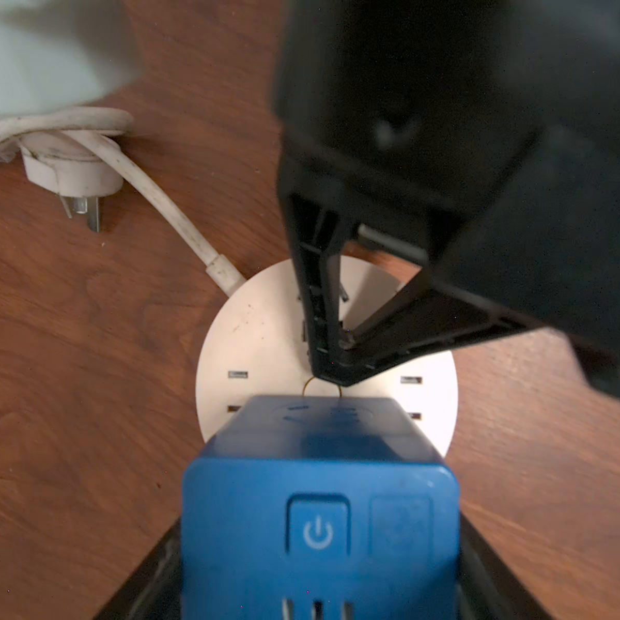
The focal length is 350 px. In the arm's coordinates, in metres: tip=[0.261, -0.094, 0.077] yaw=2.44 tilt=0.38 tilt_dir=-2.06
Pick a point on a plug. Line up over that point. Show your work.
Plug: pixel (318, 483)
Where the gripper would land: (322, 510)
Gap right in the image ≈ 0.000 m
Gap up in the image ≈ 0.020 m
Image right, in the arm's axes = (cos(yaw), sin(yaw)) = (cos(2.44), sin(2.44)) = (-0.764, 0.645)
Image up, in the arm's axes = (-sin(yaw), cos(yaw)) = (-0.645, -0.764)
Move = gap right × image right + gap up × image up = 0.000 × (-0.764, 0.645) + 0.020 × (-0.645, -0.764) = (-0.013, -0.015) m
New position = tip + move = (0.261, -0.094) + (-0.013, -0.015) = (0.248, -0.109) m
Distance to move = √((-0.013)² + (-0.015)²) = 0.01985 m
Lined up before moving (within 0.02 m)? 0.01985 < 0.02, so yes
